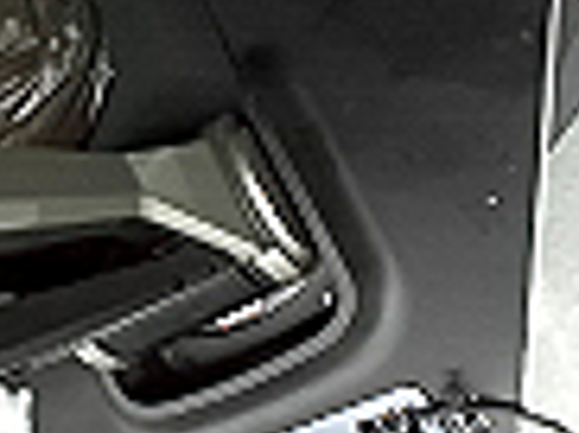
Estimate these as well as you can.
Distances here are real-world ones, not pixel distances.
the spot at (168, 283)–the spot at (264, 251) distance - 0.079 metres
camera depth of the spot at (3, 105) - 0.285 metres
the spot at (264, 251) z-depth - 0.359 metres
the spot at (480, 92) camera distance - 0.416 metres
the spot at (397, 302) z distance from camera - 0.405 metres
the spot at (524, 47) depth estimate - 0.415 metres
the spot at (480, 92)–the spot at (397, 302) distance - 0.161 metres
